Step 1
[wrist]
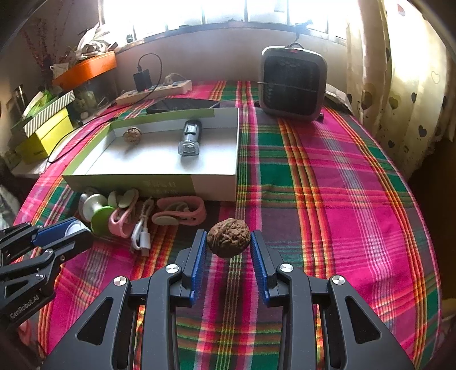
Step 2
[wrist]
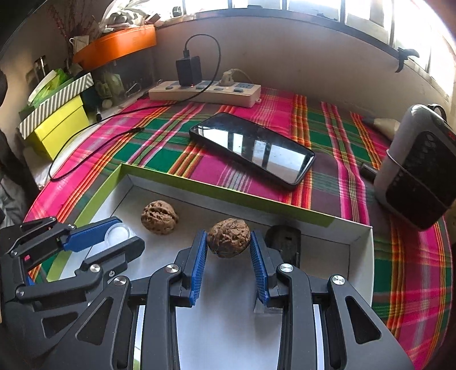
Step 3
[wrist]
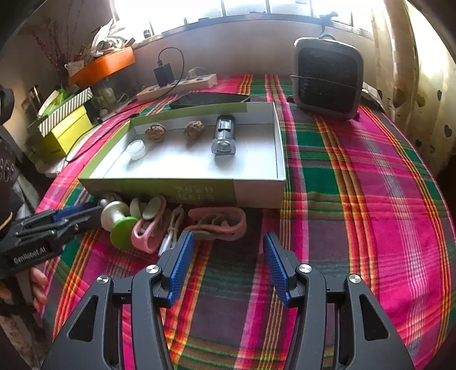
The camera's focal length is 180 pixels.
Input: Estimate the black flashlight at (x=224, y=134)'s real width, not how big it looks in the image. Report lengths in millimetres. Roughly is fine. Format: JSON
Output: {"value_mm": 23}
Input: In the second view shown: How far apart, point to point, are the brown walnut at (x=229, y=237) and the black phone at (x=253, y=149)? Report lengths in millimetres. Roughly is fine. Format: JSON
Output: {"value_mm": 122}
